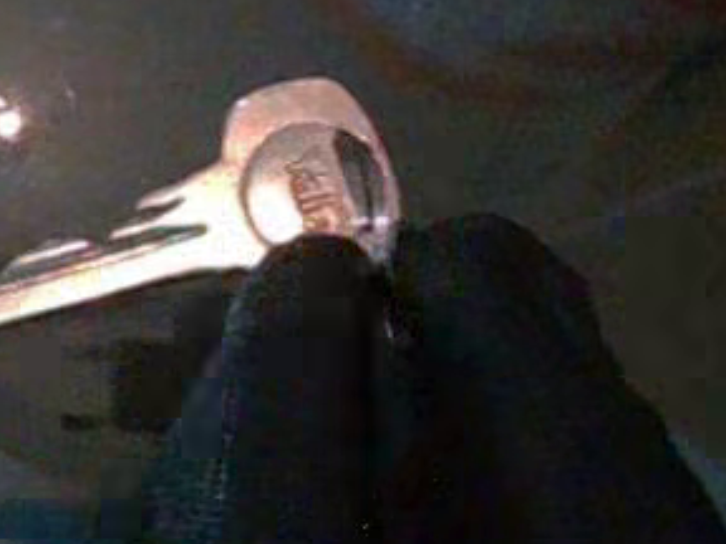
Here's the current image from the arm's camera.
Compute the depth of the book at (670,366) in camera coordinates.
No book in this image
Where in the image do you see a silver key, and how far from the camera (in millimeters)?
(160,245), 112 mm
